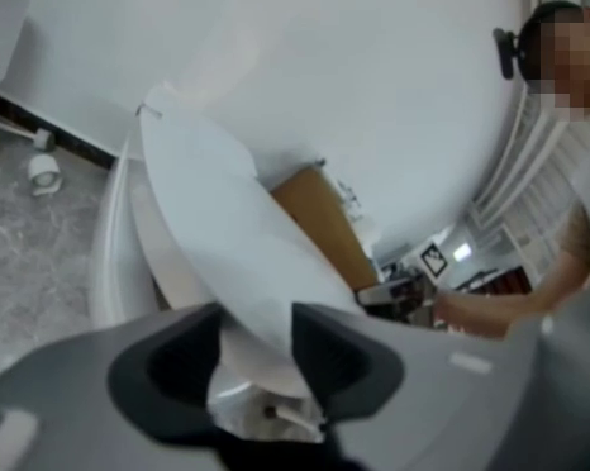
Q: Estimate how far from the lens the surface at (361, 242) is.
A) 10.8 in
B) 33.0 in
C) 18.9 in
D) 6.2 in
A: B
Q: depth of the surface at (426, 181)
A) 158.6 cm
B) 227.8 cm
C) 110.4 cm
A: A
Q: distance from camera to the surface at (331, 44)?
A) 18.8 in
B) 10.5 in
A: A
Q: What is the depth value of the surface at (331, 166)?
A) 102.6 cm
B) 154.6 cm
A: A
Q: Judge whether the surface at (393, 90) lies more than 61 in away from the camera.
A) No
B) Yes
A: A
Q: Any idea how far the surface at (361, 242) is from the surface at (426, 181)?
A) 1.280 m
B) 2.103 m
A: A
